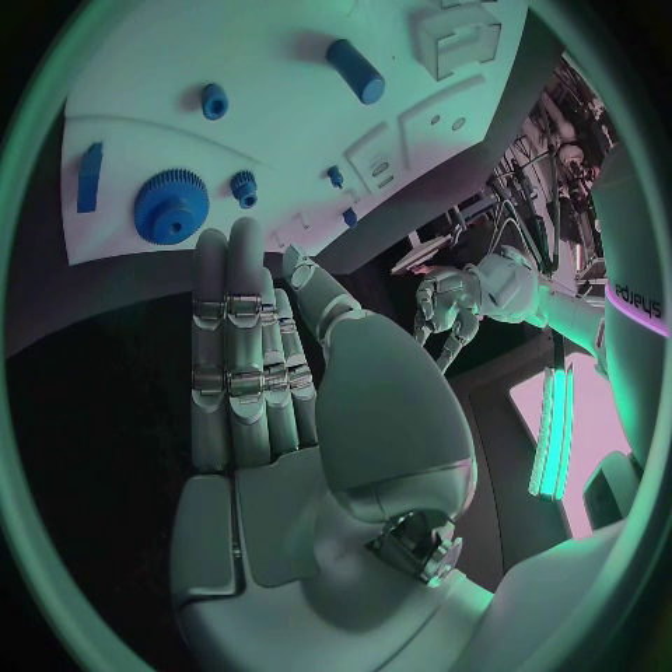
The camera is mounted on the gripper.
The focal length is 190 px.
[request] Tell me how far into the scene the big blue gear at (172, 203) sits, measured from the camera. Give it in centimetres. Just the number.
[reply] 9.1
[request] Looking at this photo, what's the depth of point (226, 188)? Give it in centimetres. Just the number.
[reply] 12.8
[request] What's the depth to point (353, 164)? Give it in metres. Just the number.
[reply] 0.172
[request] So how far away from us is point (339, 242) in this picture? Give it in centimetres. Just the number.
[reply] 40.6
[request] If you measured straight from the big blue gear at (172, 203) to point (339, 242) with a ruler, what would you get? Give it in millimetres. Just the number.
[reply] 353
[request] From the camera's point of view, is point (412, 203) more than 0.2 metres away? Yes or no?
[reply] yes
